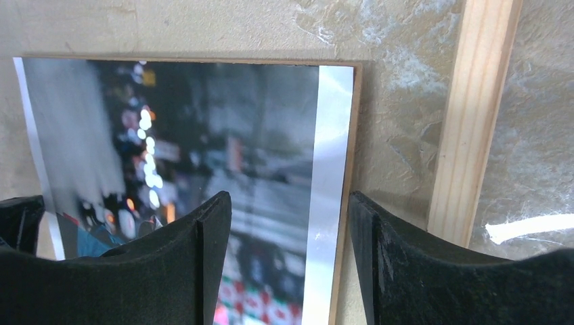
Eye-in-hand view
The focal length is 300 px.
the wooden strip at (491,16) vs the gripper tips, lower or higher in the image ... higher
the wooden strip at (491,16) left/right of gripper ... right
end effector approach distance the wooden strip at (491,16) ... 2.2 centimeters
